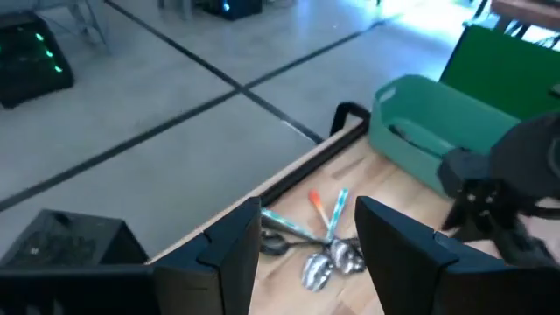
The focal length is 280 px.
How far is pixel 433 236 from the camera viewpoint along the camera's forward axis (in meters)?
0.07

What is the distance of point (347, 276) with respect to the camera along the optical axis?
44.3 centimetres

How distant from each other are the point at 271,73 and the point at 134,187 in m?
1.47

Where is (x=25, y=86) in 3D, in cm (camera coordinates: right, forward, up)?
(-185.2, 202.1, 53.5)

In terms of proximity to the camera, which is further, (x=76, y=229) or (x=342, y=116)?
(x=76, y=229)

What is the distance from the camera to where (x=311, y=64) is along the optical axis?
261.8 centimetres

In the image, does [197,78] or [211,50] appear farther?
[211,50]

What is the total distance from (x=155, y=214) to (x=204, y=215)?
0.26m

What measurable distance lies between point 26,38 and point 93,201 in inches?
56.56

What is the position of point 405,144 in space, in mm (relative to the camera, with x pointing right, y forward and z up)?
(246, 566, 31)

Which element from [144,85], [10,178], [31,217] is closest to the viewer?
[31,217]

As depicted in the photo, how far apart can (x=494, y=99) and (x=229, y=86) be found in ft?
5.96

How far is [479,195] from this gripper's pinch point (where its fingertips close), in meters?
0.28

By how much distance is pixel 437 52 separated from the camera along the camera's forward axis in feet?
9.52

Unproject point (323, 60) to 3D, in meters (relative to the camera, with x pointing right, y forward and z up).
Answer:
(0.383, 2.682, 0.944)

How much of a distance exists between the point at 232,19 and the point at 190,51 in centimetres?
83.5

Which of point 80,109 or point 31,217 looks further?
point 80,109

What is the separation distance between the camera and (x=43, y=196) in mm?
1517

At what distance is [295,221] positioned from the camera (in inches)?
19.87

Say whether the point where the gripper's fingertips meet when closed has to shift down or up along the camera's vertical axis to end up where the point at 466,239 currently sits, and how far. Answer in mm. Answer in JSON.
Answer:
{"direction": "down", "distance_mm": 81}

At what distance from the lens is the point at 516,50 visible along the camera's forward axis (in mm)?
1468

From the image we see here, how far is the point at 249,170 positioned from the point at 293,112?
25.44 inches

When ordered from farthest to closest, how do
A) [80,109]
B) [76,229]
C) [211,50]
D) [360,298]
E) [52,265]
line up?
[211,50], [80,109], [76,229], [52,265], [360,298]

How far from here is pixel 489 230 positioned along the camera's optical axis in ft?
1.03

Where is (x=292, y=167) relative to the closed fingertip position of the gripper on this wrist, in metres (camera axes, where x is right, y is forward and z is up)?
(0.010, 0.468, 0.005)

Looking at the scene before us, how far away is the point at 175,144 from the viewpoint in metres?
1.82

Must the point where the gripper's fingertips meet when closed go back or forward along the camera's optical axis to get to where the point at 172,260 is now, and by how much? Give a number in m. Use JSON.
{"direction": "back", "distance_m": 0.049}
